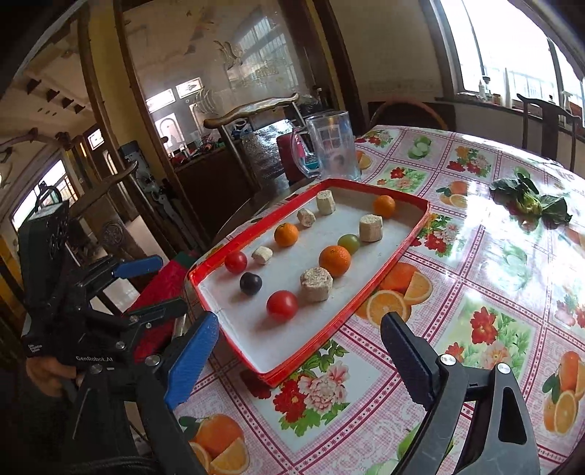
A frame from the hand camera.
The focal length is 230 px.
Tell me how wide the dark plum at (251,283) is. 2.7 centimeters
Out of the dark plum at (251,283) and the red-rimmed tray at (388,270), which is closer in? the red-rimmed tray
